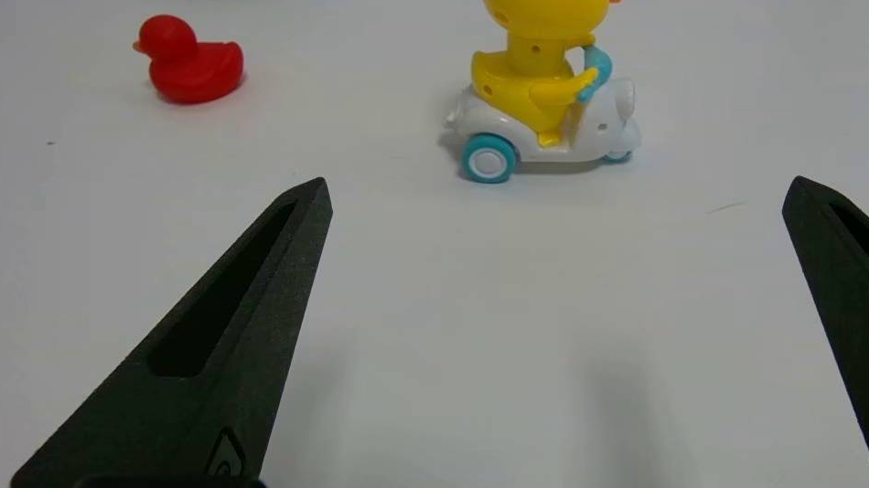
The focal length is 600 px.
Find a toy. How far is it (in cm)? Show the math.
Location: (196, 68)
Edges: (170, 100), (196, 41)
Size in the image = √((196 - 170)² + (100 - 41)²) = 64 px
Actual size ≈ 3.6 cm
Distance = focal length · actual size / size in the image = 600 · 3.6 / 64 = 33.8 cm
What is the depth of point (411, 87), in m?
0.34
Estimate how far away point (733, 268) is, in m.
0.24
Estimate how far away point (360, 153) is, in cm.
29.9
